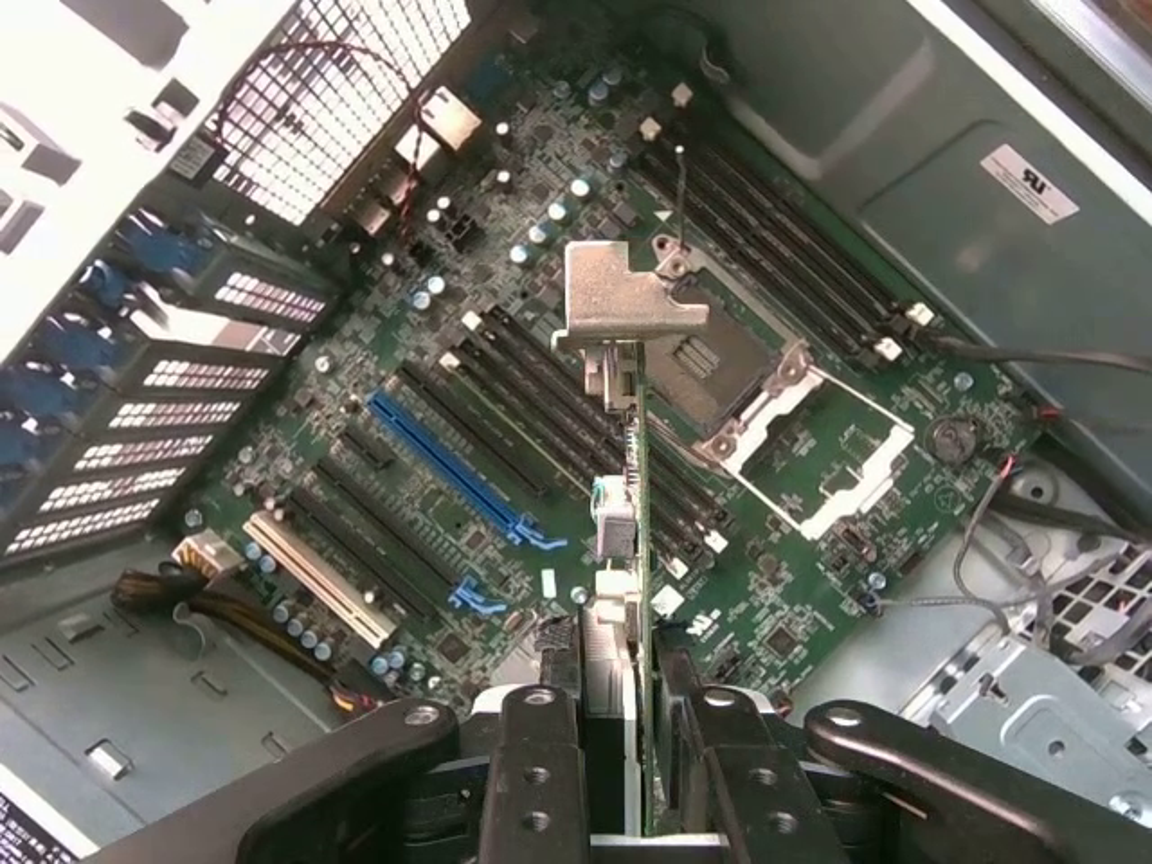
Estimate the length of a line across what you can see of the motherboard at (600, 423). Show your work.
True span ≈ 30.5 cm
Opposite edges: (373, 673), (810, 195)
Apparent span = sqrt((810 - 373)^2 + (673 - 195)^2) = 648 px
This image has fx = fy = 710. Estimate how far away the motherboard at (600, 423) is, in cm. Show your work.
Distance = focal length * true span / apparent span = 710 * 30.5 / 648 = 33.4 cm
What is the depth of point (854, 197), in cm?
30.5
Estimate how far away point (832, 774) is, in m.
0.10
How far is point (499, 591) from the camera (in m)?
0.34
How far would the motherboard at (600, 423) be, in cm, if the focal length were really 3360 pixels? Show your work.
Distance = focal length * true span / apparent span = 3360 * 30.5 / 648 = 158.1 cm
